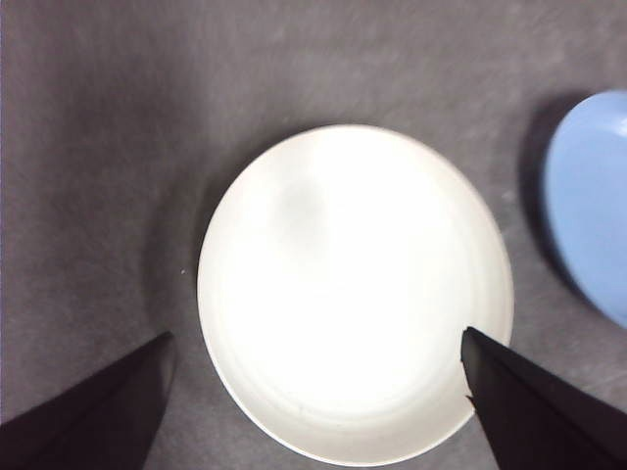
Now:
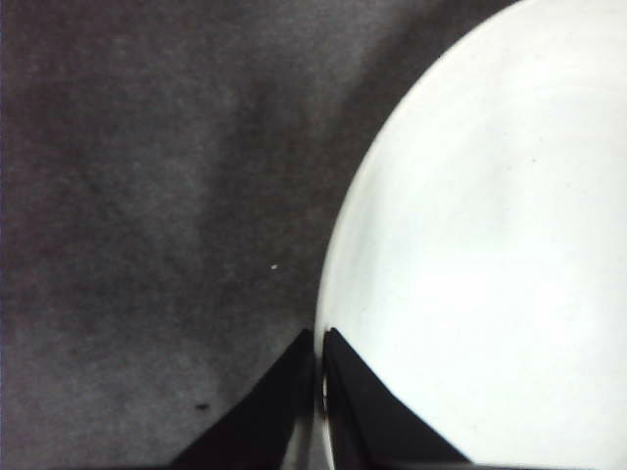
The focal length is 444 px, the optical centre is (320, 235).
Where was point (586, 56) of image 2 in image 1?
[332, 161]
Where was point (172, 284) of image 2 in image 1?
[128, 282]
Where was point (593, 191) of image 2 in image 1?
[355, 226]
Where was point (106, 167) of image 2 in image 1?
[95, 225]
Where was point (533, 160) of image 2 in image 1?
[317, 211]
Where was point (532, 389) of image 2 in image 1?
[340, 336]
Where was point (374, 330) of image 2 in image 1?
[239, 300]
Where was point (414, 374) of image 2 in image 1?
[265, 326]
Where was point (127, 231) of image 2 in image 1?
[105, 256]
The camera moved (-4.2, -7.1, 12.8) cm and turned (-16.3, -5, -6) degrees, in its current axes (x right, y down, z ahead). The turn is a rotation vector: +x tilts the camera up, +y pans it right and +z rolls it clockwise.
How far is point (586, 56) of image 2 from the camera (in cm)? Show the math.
Same point in image 1: (332, 161)
Lens distortion: small
Corrected for the turn = (332, 161) rotated by (16.3, 5, 6) degrees = (390, 24)
Disparity in x = 390 - 586 = -196 px
Pixels from centre = 390 - 320 = 70 px
Depth = (focal length * move right - pixels from centre * move ahead) / disparity = (444 * (-4.2) - 70 * 12.8) / (-196) = (-1864.8 - 896) / (-196) = -2760.8 / (-196) = 14.1 cm
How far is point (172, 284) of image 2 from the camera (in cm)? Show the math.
Same point in image 1: (128, 282)
Lens distortion: small
Corrected for the turn = (128, 282) rotated by (16.3, 5, 6) degrees = (173, 137)
Disparity in y = 137 - 284 = -147 px
Pixels from centre = 137 - 235 = -98 px
Depth = (focal length * move down - pixels from centre * move ahead) / disparity = (444 * (-7.1) - (-98) * 12.8) / (-147) = (-3152.4 - (-1254.4)) / (-147) = -1898 / (-147) = 12.9 cm
